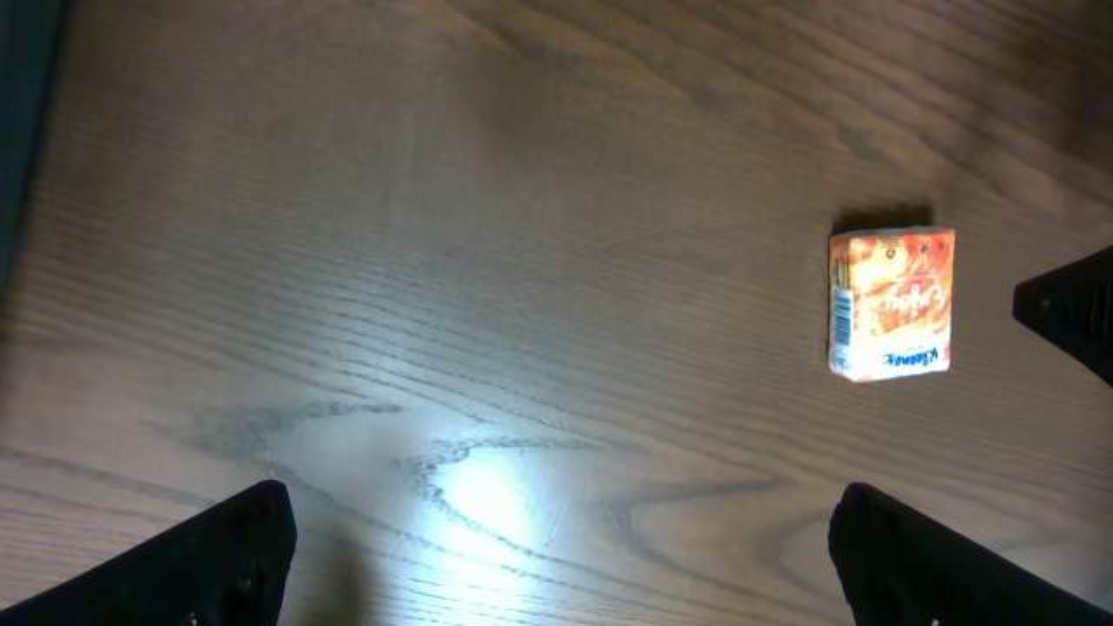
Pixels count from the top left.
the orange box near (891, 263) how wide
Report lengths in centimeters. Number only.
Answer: 5.7
